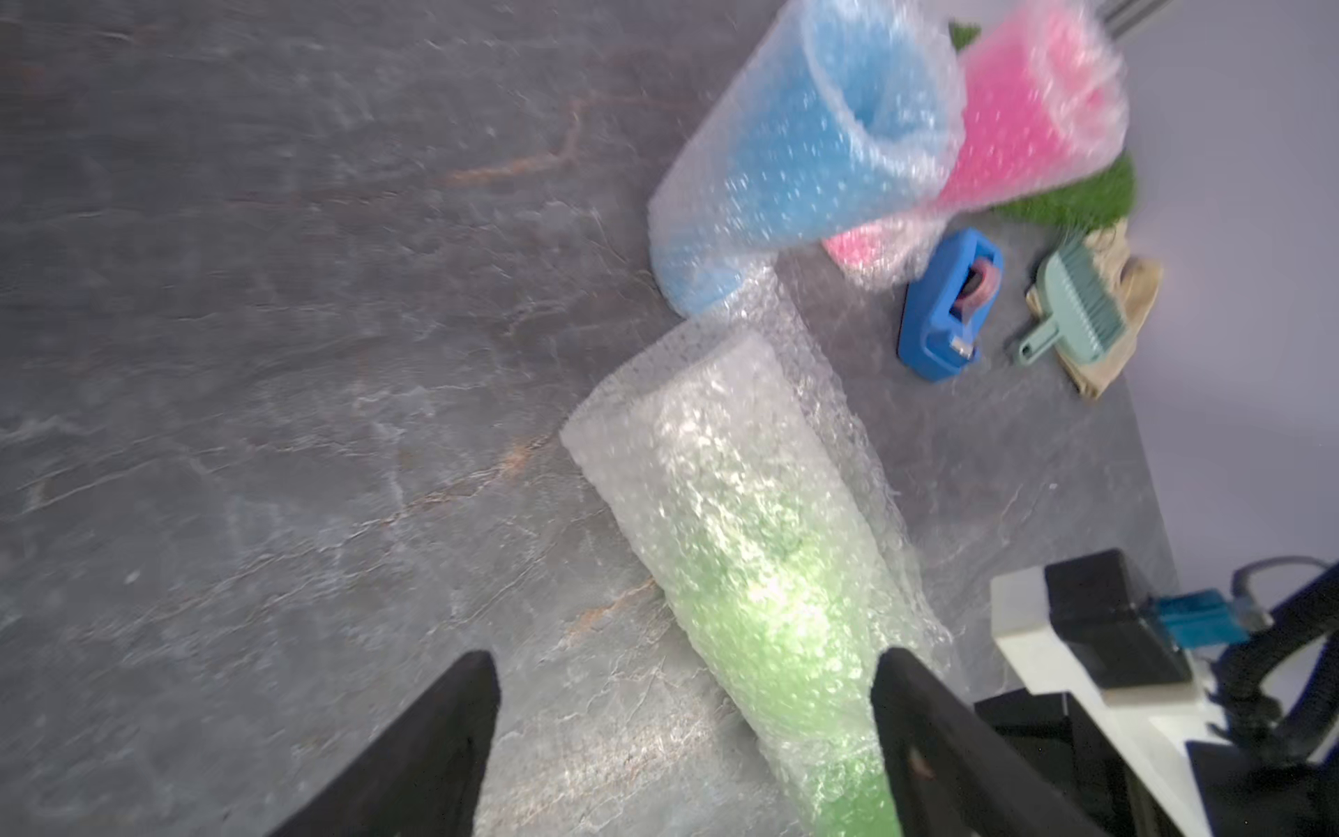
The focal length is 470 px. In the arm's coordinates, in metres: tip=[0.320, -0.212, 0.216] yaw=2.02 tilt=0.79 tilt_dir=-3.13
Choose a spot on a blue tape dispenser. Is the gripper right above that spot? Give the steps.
Blue tape dispenser: pixel (950, 300)
Going straight down, the gripper lands at: (538, 583)
Error right in the image ≈ 0.316 m
Error up in the image ≈ 0.204 m
Image right, in the arm's axes = (cos(yaw), sin(yaw)) = (cos(2.02), sin(2.02)) = (-0.434, 0.901)
Image up, in the arm's axes = (-sin(yaw), cos(yaw)) = (-0.901, -0.434)
Move = error right × image right + error up × image up = 0.316 × (-0.434, 0.901) + 0.204 × (-0.901, -0.434) = (-0.321, 0.196) m
New position = tip + move = (0.320, -0.212) + (-0.321, 0.196) = (-0.001, -0.016) m
Length of the move = √((-0.321)² + 0.196²) = 0.376 m
Lined up (within 0.02 m)? 0.376 ≥ 0.02, so no
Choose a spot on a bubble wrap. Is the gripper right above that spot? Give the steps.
Bubble wrap: pixel (825, 144)
Going straight down, the gripper lands at: (538, 583)
Error right in the image ≈ 0.079 m
Error up in the image ≈ 0.170 m
Image right, in the arm's axes = (cos(yaw), sin(yaw)) = (cos(2.02), sin(2.02)) = (-0.434, 0.901)
Image up, in the arm's axes = (-sin(yaw), cos(yaw)) = (-0.901, -0.434)
Move = error right × image right + error up × image up = 0.079 × (-0.434, 0.901) + 0.170 × (-0.901, -0.434) = (-0.187, -0.003) m
New position = tip + move = (0.320, -0.212) + (-0.187, -0.003) = (0.133, -0.215) m
Length of the move = √((-0.187)² + (-0.003)²) = 0.187 m
Lined up (within 0.02 m)? 0.187 ≥ 0.02, so no
